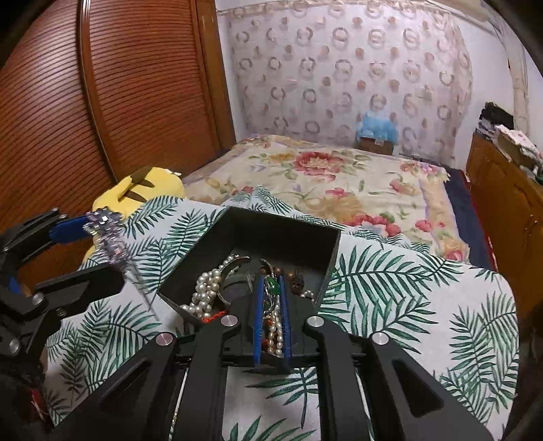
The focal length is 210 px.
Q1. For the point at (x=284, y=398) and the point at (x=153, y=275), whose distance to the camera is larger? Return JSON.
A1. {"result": "point at (x=153, y=275)"}

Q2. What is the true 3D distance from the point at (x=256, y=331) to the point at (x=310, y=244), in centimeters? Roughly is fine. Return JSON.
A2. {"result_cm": 14}

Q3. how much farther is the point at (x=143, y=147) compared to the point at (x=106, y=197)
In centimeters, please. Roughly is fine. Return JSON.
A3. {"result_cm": 28}

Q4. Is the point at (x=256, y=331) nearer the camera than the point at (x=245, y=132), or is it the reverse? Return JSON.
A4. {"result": "point at (x=256, y=331)"}

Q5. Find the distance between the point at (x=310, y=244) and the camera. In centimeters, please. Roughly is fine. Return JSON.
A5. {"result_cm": 21}

